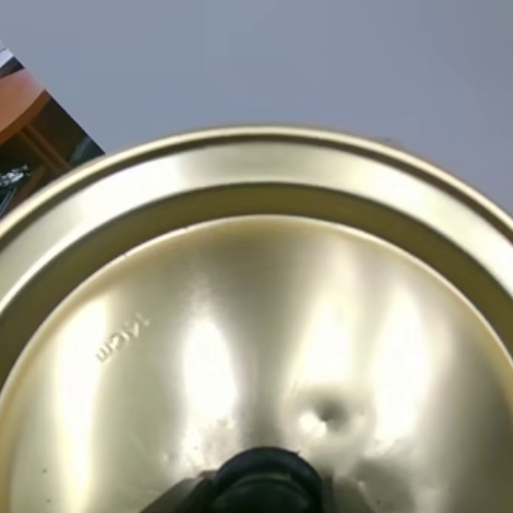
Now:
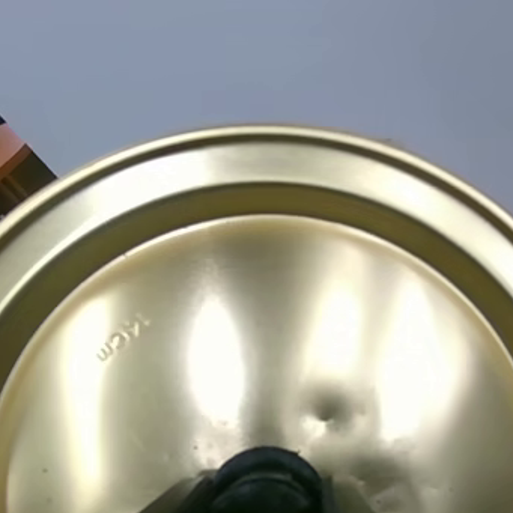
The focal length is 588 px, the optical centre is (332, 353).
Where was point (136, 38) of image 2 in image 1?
out of view
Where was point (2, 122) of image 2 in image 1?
[20, 68]
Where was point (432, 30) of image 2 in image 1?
out of view
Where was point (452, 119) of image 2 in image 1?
[504, 50]
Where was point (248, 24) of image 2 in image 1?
out of view
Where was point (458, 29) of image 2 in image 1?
out of view
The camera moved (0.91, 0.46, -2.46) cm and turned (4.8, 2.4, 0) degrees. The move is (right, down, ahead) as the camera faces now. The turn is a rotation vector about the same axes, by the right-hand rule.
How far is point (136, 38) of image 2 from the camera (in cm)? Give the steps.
Same point in image 1: out of view, so can't triangulate
Depth by eye ≈ 40.4 cm
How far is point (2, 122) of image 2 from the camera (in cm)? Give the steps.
Same point in image 1: (20, 68)
Lens distortion: too large to triangulate
Depth by eye ≈ 221.4 cm
